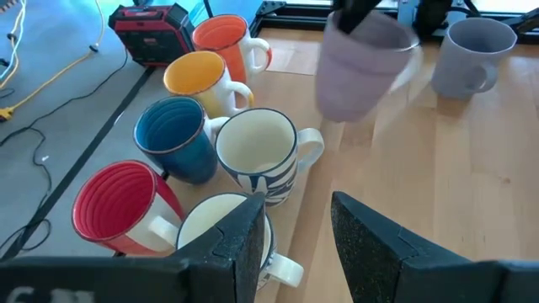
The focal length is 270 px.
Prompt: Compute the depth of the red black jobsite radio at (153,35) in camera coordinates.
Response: 178.6 centimetres

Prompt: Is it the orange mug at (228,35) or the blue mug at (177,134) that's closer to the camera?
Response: The blue mug

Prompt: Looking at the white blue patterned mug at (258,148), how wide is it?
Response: 8.9 centimetres

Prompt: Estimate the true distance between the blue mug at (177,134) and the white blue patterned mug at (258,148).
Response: 13.8 centimetres

